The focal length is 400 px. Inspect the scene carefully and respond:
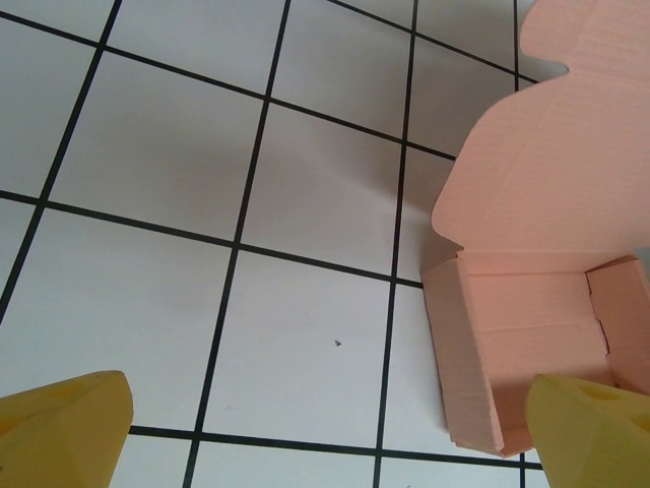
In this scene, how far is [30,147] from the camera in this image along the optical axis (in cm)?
20.7

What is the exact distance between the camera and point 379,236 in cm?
25.9

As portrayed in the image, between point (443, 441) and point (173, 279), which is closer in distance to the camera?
point (173, 279)

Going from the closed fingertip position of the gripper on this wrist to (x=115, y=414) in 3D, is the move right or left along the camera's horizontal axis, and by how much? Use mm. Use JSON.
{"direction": "left", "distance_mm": 47}

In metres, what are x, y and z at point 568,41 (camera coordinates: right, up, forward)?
(0.094, 0.079, 0.153)

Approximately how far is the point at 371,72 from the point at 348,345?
7.61 inches

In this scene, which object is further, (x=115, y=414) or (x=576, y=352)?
(x=576, y=352)

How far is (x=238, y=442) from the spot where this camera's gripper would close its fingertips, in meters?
0.135

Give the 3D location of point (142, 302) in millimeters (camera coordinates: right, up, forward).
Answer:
(-93, -29, 206)

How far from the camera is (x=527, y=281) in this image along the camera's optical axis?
11.24 inches

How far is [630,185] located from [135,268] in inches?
10.63

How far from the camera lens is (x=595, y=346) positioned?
29.2 centimetres

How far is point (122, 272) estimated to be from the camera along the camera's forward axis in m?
0.206

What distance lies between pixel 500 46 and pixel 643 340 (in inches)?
10.06

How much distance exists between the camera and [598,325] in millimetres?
297

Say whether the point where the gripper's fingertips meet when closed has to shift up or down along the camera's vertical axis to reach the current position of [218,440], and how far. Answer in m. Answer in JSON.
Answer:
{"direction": "down", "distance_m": 0.063}

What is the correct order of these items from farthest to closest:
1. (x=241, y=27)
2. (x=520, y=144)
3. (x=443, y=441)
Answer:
(x=241, y=27), (x=443, y=441), (x=520, y=144)

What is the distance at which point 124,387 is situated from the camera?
9.2 centimetres

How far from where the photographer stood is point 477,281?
0.271 metres

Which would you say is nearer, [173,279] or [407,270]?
[173,279]

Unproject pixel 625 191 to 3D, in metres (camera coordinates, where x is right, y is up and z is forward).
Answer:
(0.168, 0.030, 0.222)

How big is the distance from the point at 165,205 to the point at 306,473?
0.162 metres

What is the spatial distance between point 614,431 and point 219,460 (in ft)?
0.595

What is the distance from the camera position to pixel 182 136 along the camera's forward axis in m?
0.235

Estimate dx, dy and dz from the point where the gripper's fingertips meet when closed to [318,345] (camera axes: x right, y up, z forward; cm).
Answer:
(-0.4, -2.2, 13.5)

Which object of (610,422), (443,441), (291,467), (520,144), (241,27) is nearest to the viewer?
(610,422)

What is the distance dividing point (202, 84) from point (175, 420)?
192 mm
